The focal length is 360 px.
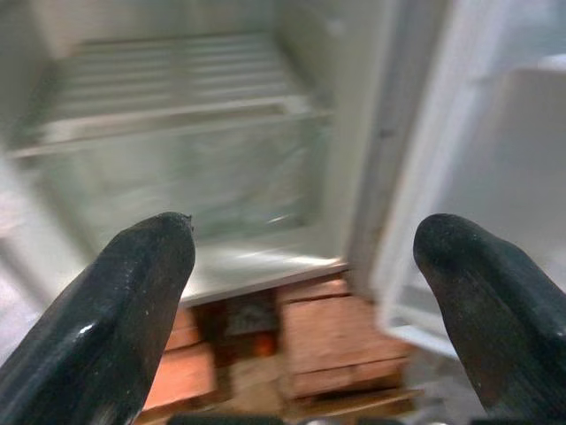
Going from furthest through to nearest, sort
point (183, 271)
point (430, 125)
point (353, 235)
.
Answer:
point (353, 235) → point (430, 125) → point (183, 271)

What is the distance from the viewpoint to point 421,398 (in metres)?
0.66

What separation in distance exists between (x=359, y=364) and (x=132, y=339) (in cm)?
57.1

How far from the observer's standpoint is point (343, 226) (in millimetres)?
536

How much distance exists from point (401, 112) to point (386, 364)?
16.77 inches

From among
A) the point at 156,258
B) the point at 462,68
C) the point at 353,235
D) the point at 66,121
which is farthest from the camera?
the point at 353,235

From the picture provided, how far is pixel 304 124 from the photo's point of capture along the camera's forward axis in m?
0.49

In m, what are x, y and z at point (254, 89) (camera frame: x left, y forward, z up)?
(0.042, 0.470, 0.160)

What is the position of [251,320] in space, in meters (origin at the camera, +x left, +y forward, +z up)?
(0.076, 0.787, -0.237)

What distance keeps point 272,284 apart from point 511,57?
0.43m

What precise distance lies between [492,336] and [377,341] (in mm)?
510

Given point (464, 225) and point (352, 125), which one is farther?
point (352, 125)

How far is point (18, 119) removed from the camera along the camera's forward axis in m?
0.41

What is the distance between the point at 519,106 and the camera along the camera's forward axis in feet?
0.84

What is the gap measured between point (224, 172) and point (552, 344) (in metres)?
0.48

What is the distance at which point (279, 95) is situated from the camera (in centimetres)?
46.2

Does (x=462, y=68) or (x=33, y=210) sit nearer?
(x=462, y=68)

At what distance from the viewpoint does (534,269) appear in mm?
68

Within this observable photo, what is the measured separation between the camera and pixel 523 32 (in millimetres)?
226

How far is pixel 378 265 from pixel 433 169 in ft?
0.59

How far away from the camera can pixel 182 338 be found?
2.054ft

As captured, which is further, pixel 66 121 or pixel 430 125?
pixel 66 121

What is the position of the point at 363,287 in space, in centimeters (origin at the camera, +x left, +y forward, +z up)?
(-11.8, 54.6, -11.4)
